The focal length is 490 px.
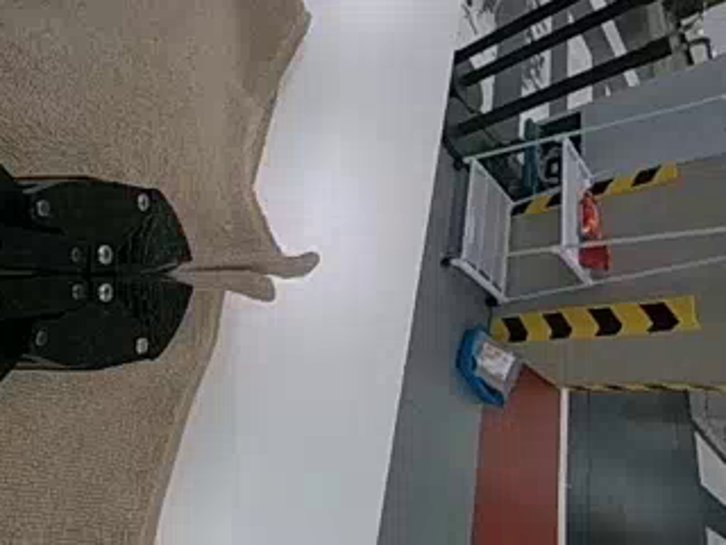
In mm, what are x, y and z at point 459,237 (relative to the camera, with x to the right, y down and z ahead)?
(413, -152, 2124)

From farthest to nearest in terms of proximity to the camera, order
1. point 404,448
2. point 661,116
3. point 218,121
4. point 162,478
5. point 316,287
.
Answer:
point 661,116 > point 404,448 > point 316,287 > point 218,121 > point 162,478

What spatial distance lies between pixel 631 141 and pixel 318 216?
89.62 inches

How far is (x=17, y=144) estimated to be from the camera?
218mm

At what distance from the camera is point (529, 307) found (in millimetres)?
2164

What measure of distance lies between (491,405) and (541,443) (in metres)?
0.531

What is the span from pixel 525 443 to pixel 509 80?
6.584ft

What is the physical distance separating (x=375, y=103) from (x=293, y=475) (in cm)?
33.7

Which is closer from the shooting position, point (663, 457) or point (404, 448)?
point (404, 448)

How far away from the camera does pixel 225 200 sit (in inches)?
11.89

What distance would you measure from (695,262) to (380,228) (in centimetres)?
166.5

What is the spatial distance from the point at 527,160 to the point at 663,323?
109.1 cm

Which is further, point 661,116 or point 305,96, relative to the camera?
point 661,116

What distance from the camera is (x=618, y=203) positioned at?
6.985 ft

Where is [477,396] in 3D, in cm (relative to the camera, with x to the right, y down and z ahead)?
(47.5, 51.4, 205.5)

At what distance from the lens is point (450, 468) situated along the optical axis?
1.863 metres

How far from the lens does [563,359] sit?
232.5 cm

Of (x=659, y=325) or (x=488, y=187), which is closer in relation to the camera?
(x=659, y=325)

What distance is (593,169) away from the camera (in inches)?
90.28

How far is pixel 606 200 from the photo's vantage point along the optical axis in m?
2.171

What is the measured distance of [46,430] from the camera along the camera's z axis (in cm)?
21.9

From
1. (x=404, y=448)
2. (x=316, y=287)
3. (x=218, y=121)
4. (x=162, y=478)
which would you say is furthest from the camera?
(x=404, y=448)

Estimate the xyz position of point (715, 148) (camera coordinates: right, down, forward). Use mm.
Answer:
(1410, -495, 1969)
